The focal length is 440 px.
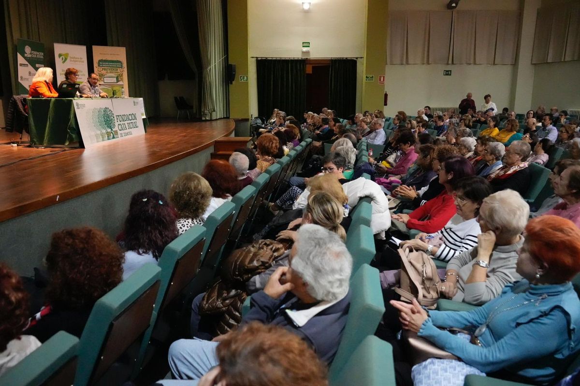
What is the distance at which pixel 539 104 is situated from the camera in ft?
44.3

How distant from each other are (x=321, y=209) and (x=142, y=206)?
91 centimetres

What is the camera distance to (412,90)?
14281 millimetres

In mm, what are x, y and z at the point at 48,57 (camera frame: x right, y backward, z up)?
(-5379, -9758, 3015)

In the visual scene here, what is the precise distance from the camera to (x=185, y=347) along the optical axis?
5.55 feet

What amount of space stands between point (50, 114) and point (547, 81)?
13.4 m

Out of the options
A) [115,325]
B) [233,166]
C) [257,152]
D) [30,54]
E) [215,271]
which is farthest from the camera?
[30,54]

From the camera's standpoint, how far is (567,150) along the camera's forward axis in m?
4.97

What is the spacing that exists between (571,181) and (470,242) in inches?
30.3

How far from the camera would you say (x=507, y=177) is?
3926 mm

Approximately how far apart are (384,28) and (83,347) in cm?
1250

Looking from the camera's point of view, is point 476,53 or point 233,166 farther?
point 476,53

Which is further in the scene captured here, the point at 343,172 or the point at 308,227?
the point at 343,172

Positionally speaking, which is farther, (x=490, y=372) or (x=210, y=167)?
(x=210, y=167)

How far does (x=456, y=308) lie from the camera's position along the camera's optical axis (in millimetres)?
1915

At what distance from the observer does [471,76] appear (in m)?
14.1

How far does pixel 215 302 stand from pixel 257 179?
154 cm

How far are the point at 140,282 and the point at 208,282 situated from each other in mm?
1340

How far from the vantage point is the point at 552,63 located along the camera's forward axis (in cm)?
1298

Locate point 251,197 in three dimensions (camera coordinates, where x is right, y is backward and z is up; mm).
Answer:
(-270, -3088, -29)

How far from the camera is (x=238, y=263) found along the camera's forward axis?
2.07m

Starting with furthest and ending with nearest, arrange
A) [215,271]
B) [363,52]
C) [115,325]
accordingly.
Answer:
[363,52], [215,271], [115,325]

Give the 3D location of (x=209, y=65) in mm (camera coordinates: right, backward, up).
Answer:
(-2086, -11375, 3314)
